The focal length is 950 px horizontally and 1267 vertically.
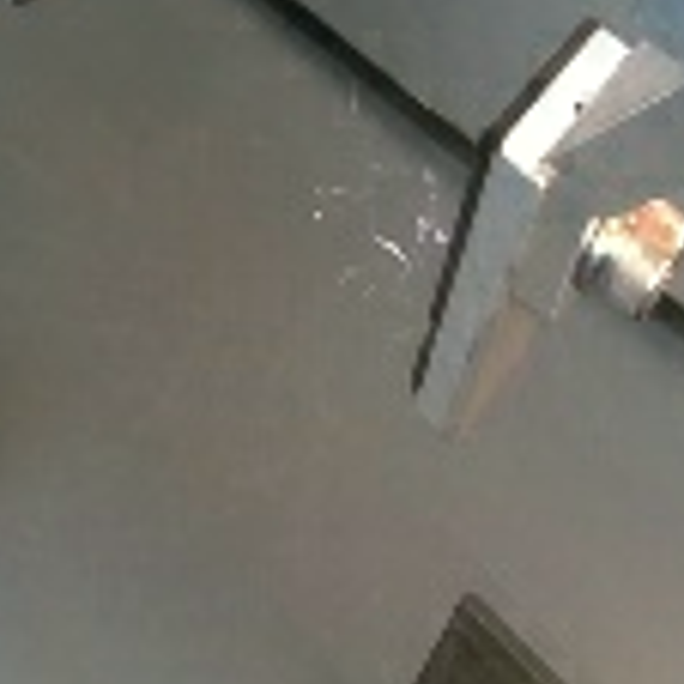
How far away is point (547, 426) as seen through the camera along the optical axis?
11.41 inches

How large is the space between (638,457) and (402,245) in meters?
0.084

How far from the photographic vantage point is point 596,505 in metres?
0.280

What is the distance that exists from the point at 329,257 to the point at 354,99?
5.7cm

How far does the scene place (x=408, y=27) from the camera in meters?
0.338

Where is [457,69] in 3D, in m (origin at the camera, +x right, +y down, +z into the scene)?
(0.038, -0.069, 0.332)

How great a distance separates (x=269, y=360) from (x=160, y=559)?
59mm

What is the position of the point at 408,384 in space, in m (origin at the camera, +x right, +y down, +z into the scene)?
(0.019, 0.009, 0.289)

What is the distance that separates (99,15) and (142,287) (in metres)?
0.102

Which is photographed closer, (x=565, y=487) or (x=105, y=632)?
(x=105, y=632)

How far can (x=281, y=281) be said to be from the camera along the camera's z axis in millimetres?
300

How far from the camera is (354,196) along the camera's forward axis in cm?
32.1

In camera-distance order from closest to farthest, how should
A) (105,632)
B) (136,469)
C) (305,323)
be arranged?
1. (105,632)
2. (136,469)
3. (305,323)

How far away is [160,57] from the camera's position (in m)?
0.340

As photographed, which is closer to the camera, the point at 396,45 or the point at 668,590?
the point at 668,590

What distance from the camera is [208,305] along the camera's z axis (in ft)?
0.956

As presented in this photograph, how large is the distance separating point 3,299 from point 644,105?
22.3 centimetres

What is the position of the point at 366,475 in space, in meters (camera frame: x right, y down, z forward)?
(0.006, 0.028, 0.273)

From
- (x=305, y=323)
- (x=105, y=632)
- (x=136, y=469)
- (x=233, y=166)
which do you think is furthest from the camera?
(x=233, y=166)

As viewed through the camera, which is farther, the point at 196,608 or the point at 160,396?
the point at 160,396

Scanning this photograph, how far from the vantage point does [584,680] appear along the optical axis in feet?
0.837

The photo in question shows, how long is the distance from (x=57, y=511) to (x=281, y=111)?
0.139 metres

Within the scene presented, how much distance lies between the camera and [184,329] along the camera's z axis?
0.938 feet
